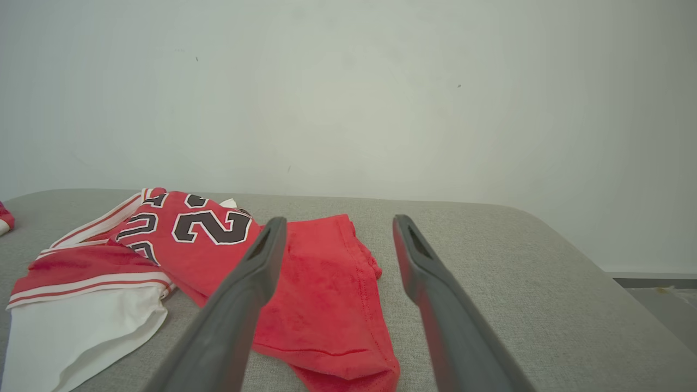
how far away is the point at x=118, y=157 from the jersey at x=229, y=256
25.4 inches.
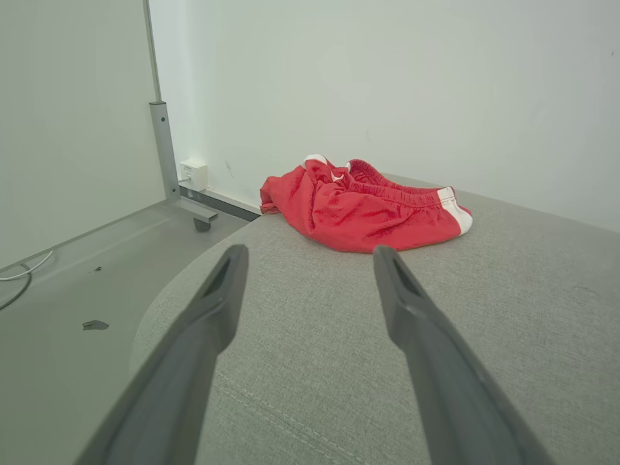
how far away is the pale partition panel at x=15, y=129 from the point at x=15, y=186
4.8 inches.
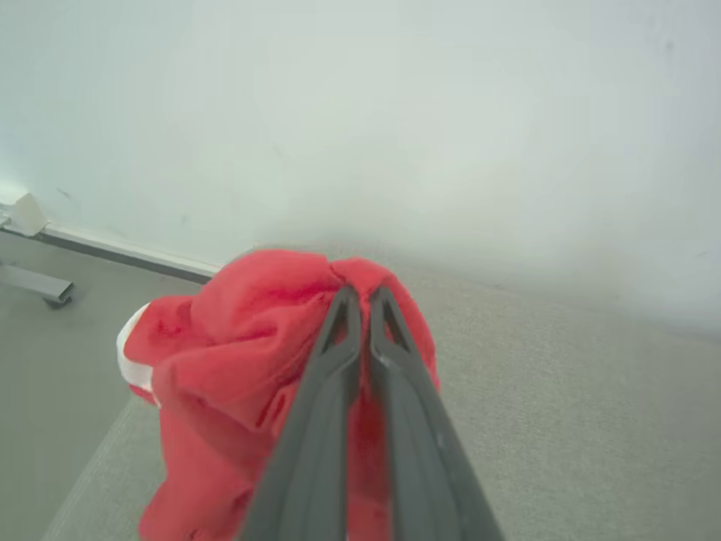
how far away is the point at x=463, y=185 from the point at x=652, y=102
8.1 inches.
